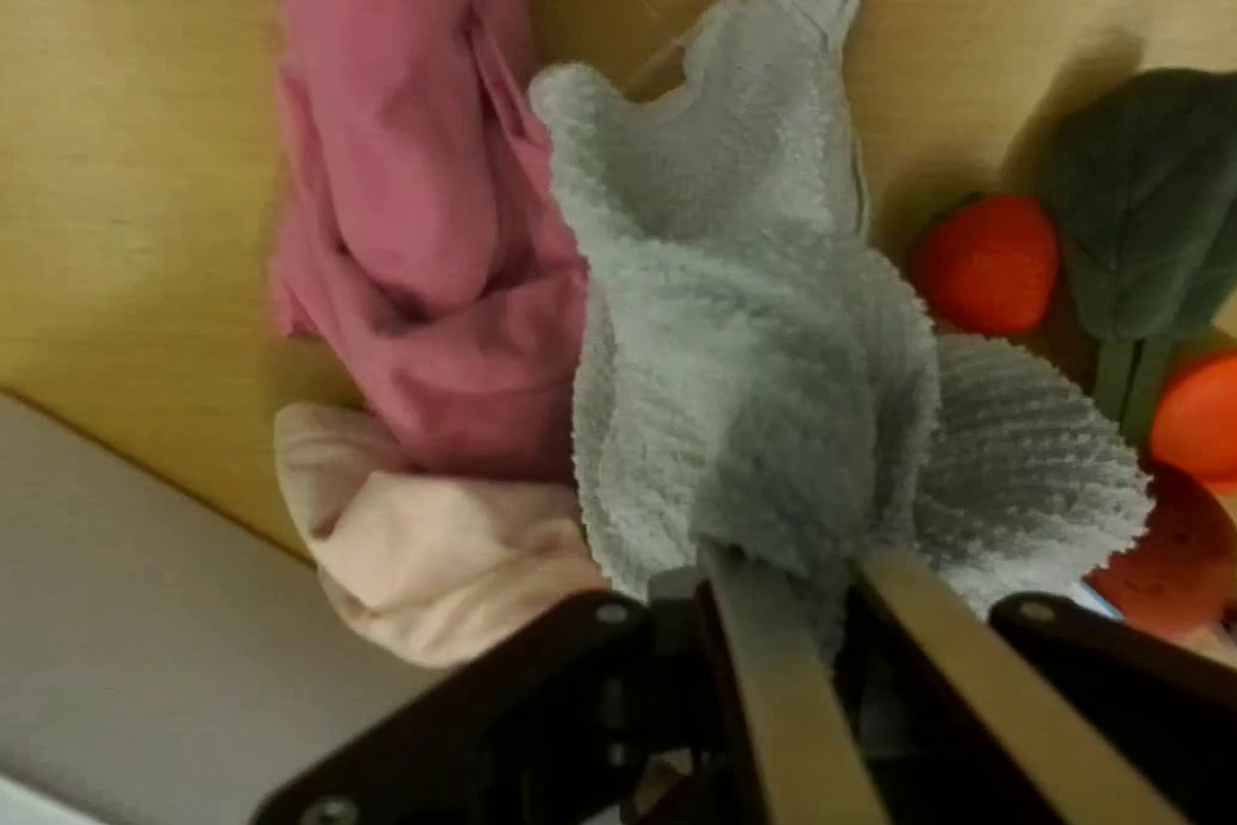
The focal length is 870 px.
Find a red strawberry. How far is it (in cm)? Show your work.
Location: (988, 264)
Edge pixels: (906, 264), (1059, 264)
Apparent size = 1059 - 906 = 153 px
Real size: about 4.9 cm
Distance from the camera = focal length * real size / apparent size = 870 * 4.9 / 153 = 27.9 cm
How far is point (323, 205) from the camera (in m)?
0.30
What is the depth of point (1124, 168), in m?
0.26
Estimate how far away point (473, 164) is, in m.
0.27
